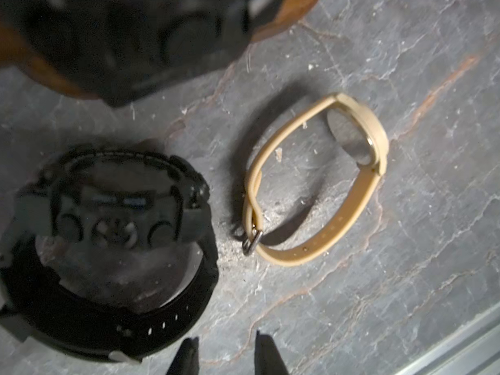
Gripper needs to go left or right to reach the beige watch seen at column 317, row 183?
right
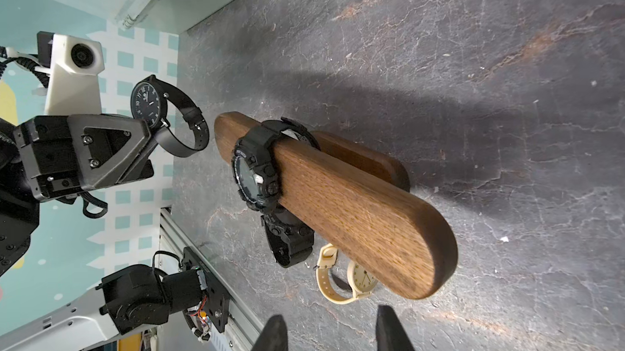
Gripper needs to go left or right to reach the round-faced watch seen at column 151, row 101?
left
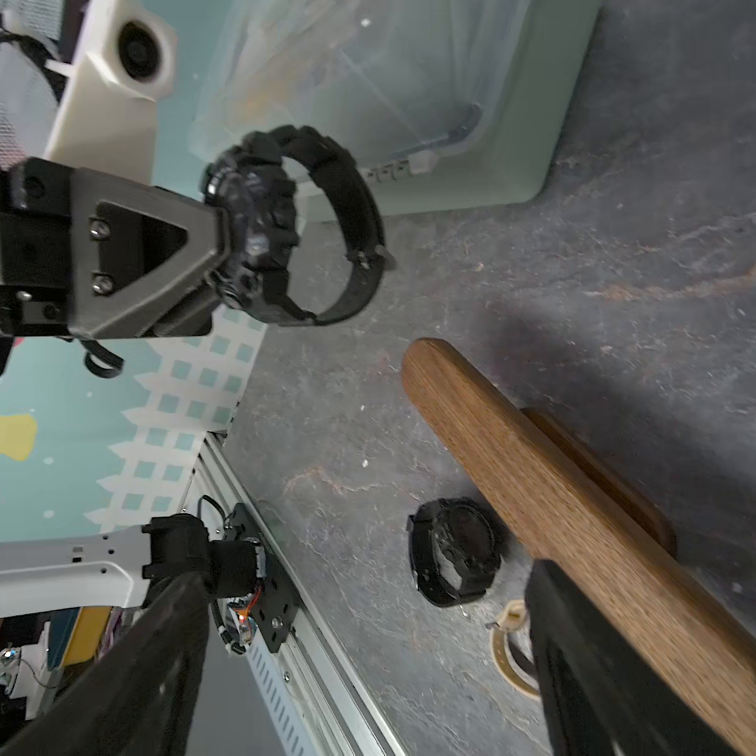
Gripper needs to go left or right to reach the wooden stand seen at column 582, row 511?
right
